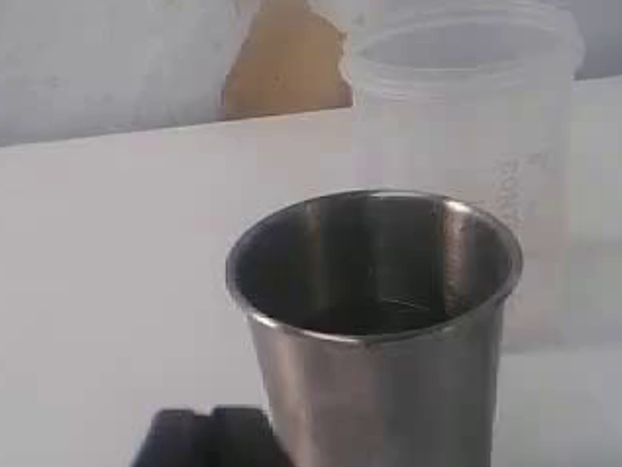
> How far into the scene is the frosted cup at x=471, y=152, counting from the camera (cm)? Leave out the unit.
42
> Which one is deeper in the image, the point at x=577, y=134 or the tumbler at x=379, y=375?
point at x=577, y=134
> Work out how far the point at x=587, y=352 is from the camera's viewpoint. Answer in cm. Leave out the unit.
46
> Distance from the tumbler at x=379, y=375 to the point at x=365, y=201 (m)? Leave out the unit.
0.08
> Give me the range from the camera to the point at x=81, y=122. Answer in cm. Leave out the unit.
76
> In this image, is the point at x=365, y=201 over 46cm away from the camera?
no
